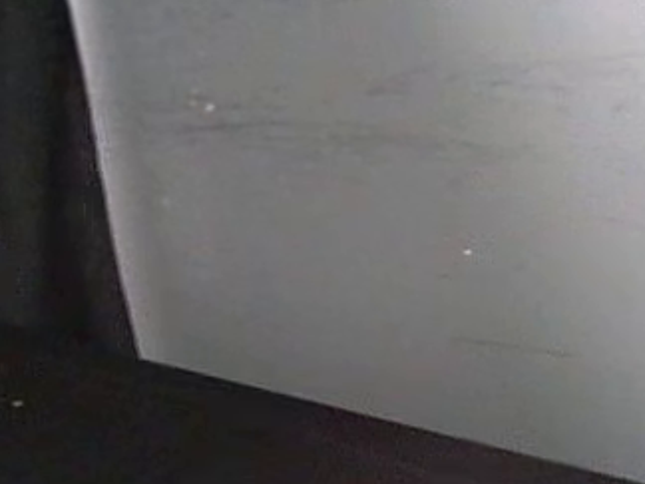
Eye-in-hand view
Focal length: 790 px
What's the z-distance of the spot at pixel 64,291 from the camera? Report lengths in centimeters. 96.9 centimeters
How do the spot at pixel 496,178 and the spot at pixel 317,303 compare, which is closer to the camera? the spot at pixel 496,178
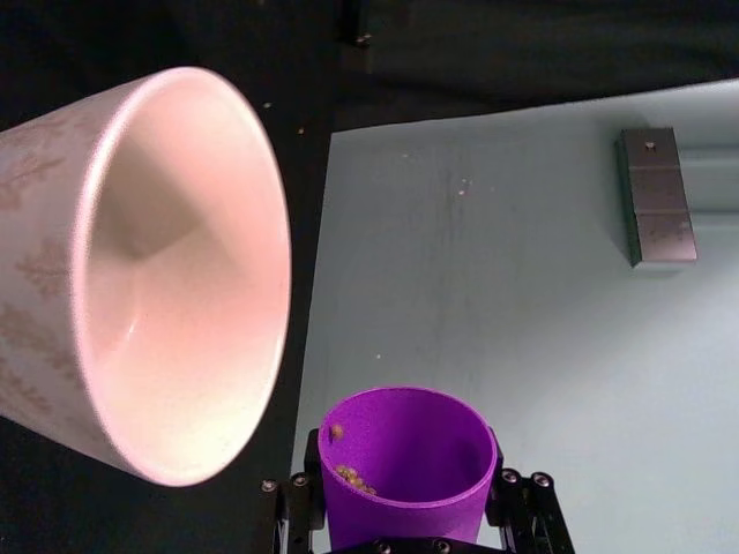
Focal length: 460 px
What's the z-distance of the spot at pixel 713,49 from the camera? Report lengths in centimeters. 78.8 centimeters
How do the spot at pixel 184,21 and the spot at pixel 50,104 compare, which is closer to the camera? the spot at pixel 50,104
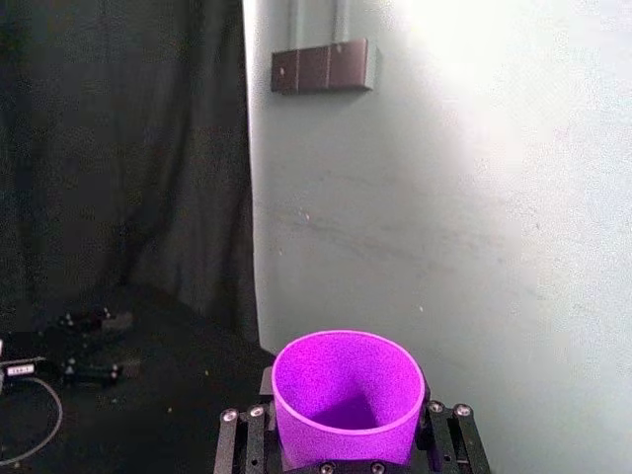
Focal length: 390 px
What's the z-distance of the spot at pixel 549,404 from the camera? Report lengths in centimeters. 67.3 centimeters
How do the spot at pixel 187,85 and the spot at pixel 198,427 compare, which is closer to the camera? the spot at pixel 198,427
